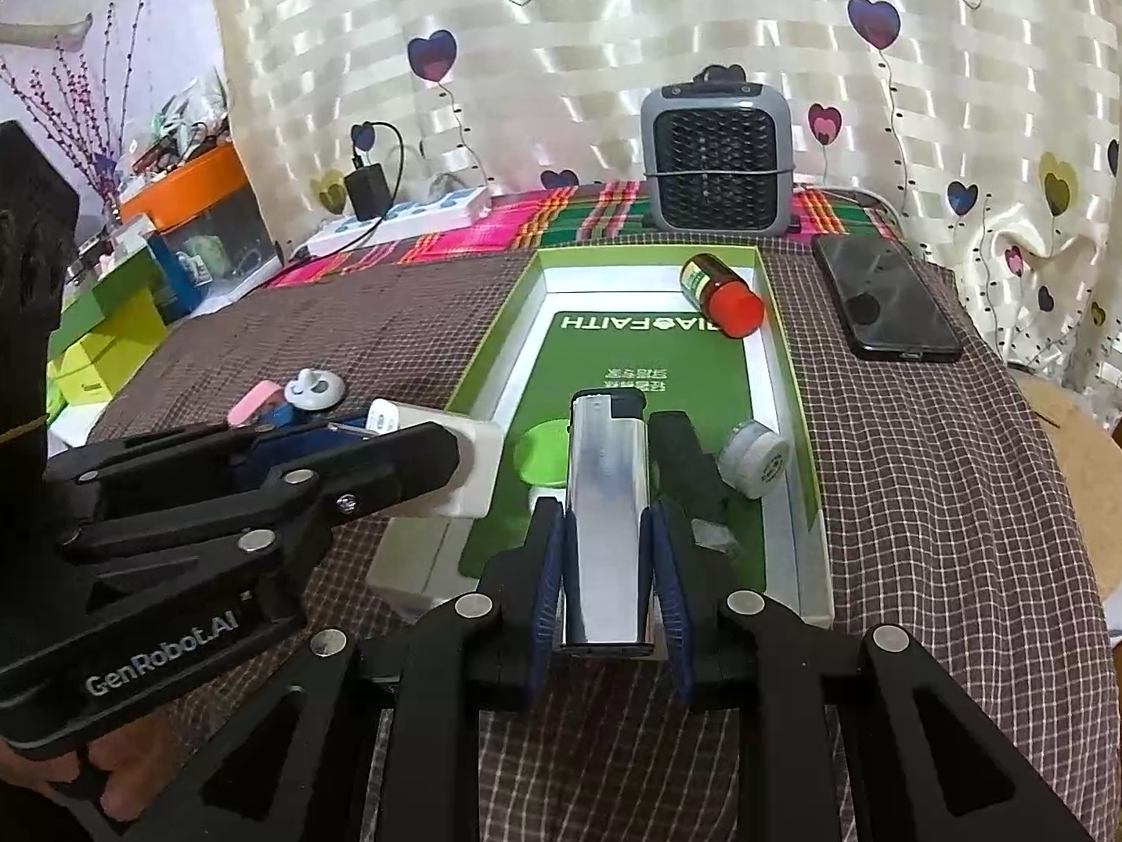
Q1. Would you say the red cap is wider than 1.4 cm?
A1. yes

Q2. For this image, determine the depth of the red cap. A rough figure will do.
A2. 25 cm

